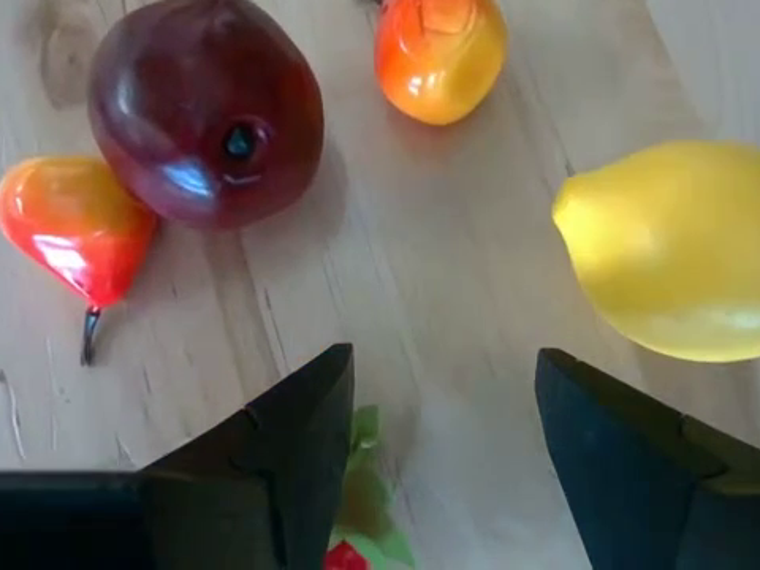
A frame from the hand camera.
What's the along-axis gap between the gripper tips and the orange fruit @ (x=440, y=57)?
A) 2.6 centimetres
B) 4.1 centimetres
A) 2.6 centimetres
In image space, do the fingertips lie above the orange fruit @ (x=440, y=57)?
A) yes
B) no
B) no
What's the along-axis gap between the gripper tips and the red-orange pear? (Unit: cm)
1.2 centimetres
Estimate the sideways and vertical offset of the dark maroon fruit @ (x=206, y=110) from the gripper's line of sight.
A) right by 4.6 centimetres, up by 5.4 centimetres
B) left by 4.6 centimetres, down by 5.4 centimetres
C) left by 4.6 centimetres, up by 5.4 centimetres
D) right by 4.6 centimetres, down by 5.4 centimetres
C) left by 4.6 centimetres, up by 5.4 centimetres
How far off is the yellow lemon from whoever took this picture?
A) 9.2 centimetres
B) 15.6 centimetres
A) 9.2 centimetres
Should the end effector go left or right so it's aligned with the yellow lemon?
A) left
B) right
B) right
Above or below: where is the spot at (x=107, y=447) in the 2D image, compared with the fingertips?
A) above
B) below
B) below
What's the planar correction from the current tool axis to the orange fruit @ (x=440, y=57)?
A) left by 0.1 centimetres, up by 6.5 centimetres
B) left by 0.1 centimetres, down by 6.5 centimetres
A) left by 0.1 centimetres, up by 6.5 centimetres
